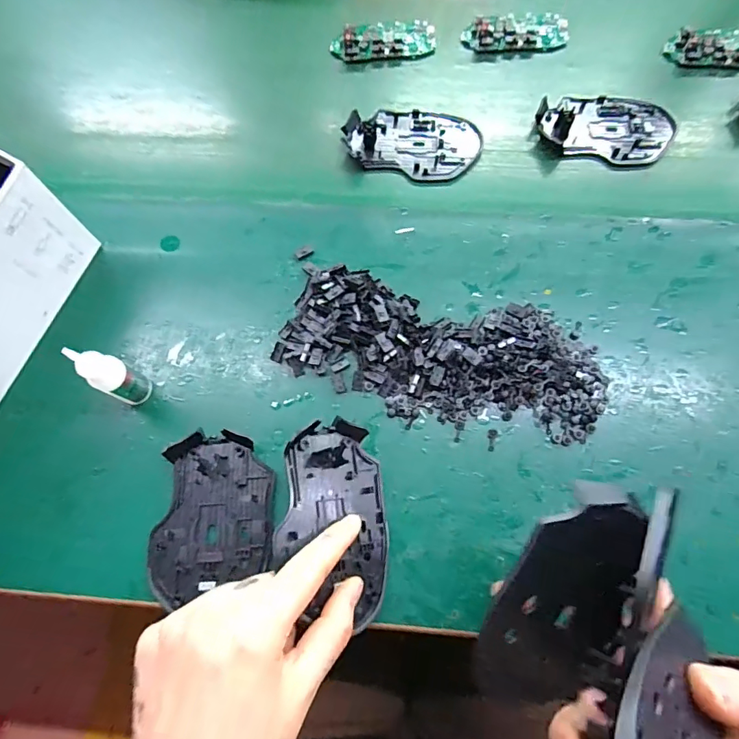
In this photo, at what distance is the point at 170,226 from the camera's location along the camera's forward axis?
37.7 centimetres

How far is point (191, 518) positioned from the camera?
0.298 metres

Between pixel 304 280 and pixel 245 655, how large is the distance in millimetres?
243

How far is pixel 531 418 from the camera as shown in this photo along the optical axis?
0.314m

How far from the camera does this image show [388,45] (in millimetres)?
436

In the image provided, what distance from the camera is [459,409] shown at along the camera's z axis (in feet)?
1.036

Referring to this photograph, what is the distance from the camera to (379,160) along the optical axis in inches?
15.64

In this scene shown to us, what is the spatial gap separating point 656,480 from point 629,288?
0.458 feet

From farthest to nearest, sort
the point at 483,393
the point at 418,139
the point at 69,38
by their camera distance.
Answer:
the point at 69,38 > the point at 418,139 > the point at 483,393

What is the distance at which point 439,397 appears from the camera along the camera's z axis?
317mm

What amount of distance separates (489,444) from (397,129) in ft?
0.927

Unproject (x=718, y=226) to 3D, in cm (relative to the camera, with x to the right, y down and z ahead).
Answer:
(26.7, -10.9, 35.5)

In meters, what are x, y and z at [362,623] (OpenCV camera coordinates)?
(-0.004, 0.145, 0.265)

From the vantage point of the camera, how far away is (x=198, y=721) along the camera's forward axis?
19.3 cm

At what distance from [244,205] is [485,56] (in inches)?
10.91

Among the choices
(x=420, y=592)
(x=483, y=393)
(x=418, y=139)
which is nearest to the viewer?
(x=420, y=592)

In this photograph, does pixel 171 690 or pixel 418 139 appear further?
pixel 418 139

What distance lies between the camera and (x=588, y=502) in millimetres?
209

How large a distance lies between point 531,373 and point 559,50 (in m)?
0.338

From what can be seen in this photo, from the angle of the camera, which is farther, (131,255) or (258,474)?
(131,255)

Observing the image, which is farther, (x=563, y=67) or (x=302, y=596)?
(x=563, y=67)

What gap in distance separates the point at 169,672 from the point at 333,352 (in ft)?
0.662

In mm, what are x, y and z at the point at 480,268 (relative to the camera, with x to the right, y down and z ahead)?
(84, -77, 353)
